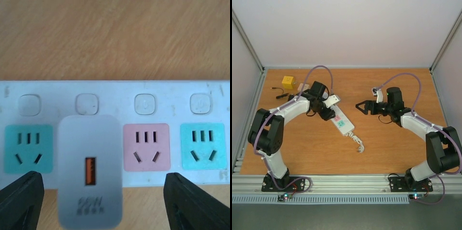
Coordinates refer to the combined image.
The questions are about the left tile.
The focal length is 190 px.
The lateral shift required before the jaws line up with the socket seen at (221, 97) is 8.6 cm to the right.
Measured from the fingertips, the white plug seen at (89, 170) is 1.7 cm away.
Along the tool axis, the socket seen at (221, 97) sits beyond the tool tip by 6.2 cm.
